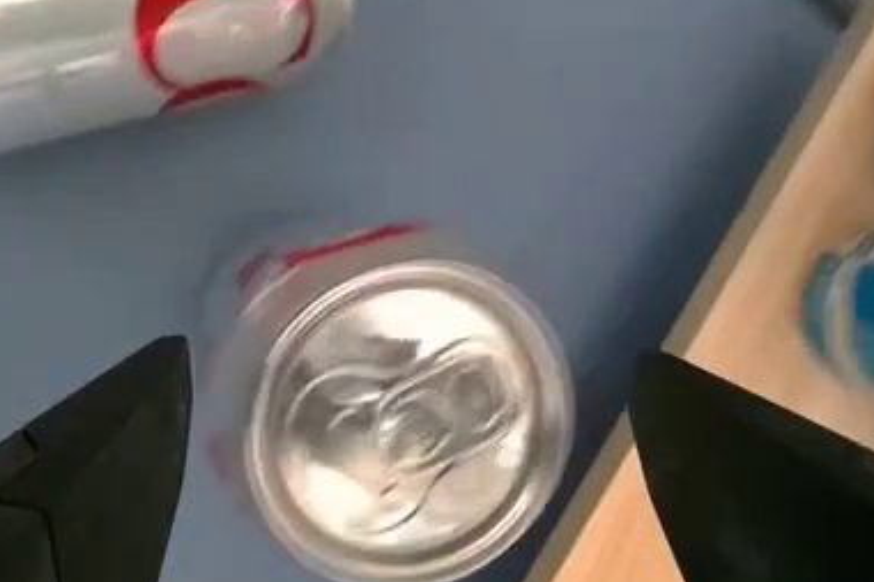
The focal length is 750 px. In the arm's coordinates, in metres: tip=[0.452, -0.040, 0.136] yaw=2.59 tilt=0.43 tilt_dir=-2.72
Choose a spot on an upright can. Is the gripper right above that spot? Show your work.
Upright can: at (399, 415)
Where the gripper would land: (370, 361)
Gap right in the image: about 0.005 m
Gap up in the image: about -0.009 m
Image right, in the arm's axes = (cos(yaw), sin(yaw)) = (cos(2.59), sin(2.59)) = (-0.852, 0.524)
Image up, in the arm's axes = (-sin(yaw), cos(yaw)) = (-0.524, -0.852)
Move = gap right * image right + gap up * image up = 0.005 * (-0.852, 0.524) + (-0.009) * (-0.524, -0.852) = (0.000, 0.010) m
New position = tip + move = (0.452, -0.040) + (0.000, 0.010) = (0.452, -0.030) m
Length of the move = sqrt(0.000^2 + 0.010^2) = 0.010 m
Lined up (within 0.02 m)? 0.010 < 0.02, so yes
